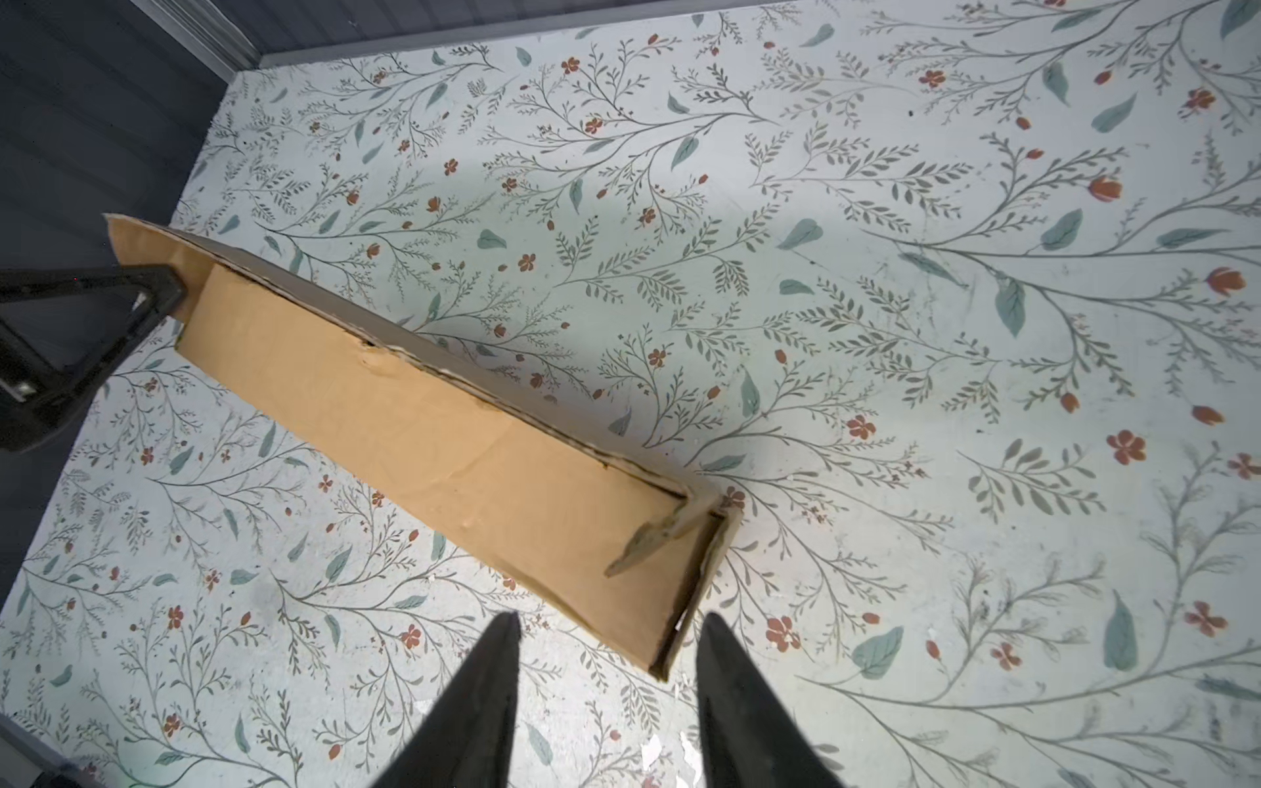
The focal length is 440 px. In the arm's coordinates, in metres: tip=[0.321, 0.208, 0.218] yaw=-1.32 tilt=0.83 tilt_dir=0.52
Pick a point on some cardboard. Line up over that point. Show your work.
Cardboard: at (506, 474)
Going straight down, the gripper lands at: (646, 605)
Error right in the image ~ -0.054 m
Error up in the image ~ 0.041 m
Image right, in the arm's axes = (cos(yaw), sin(yaw)) = (cos(-1.32), sin(-1.32)) = (0.248, -0.969)
Image up, in the arm's axes = (-sin(yaw), cos(yaw)) = (0.969, 0.248)
Move = error right * image right + error up * image up = -0.054 * (0.248, -0.969) + 0.041 * (0.969, 0.248) = (0.026, 0.062) m
New position = tip + move = (0.321, 0.208) + (0.026, 0.062) = (0.347, 0.270) m
Distance to move = sqrt(0.026**2 + 0.062**2) = 0.067 m
Lined up to begin with (within 0.02 m)? 0.067 >= 0.02, so no
